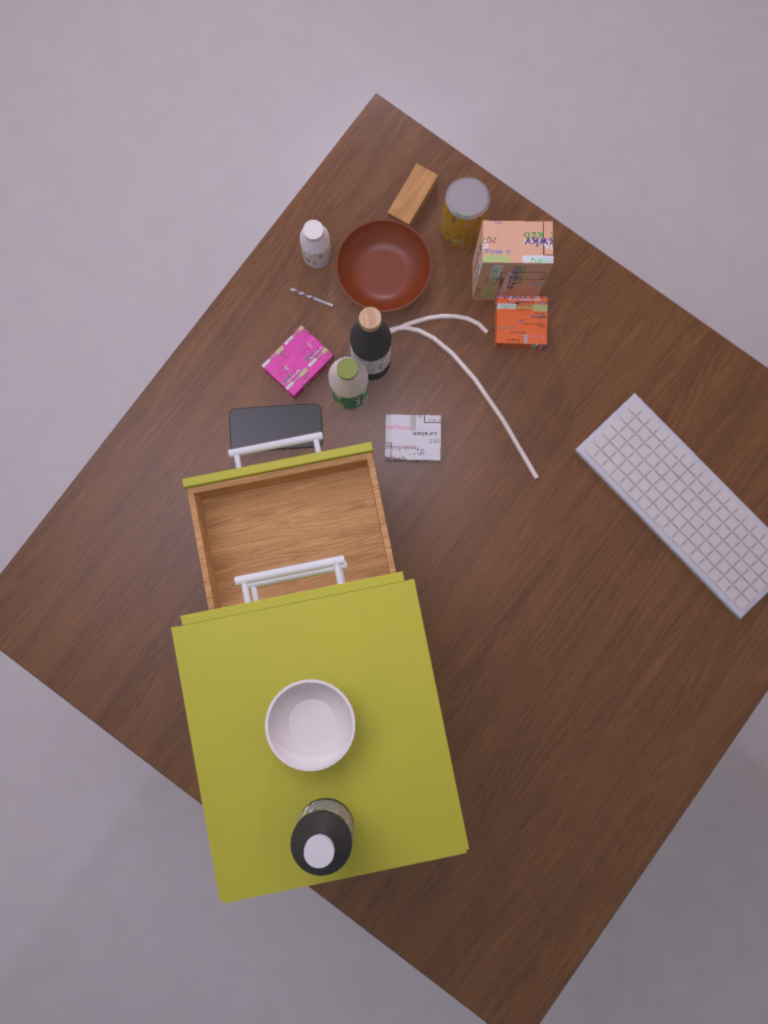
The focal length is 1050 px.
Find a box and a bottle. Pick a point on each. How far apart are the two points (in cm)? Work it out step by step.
Box: pixel (511, 258), depth ~ 150.0 cm
Bottle: pixel (371, 343), depth ~ 148.3 cm
Gap across the image ~ 23.4 cm
Depth gap = 150.0 - 148.3 = 1.7 cm
Straight-line distance = sqrt(gap across the image**2 + depth gap**2) = sqrt(23.4**2 + 1.7**2) = 23.5 cm
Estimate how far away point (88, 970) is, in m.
2.18
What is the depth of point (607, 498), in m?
1.63
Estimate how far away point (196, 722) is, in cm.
120.1
